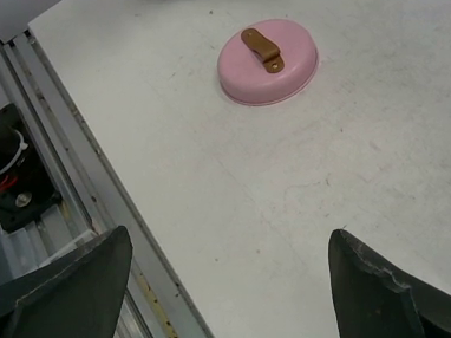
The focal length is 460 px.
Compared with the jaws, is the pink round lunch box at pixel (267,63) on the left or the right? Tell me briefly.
Looks like right.
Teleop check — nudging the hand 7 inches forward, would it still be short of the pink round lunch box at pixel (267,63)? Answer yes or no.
Yes
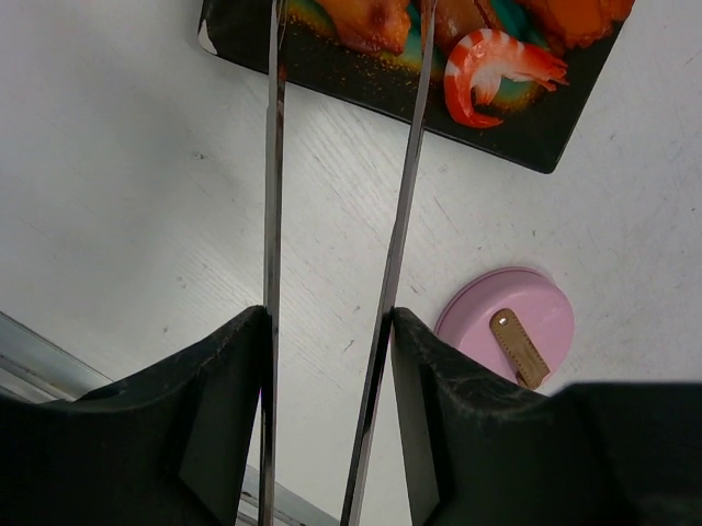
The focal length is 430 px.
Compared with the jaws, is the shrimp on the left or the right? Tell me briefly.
Looks like right.
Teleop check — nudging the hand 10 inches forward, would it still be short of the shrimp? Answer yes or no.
No
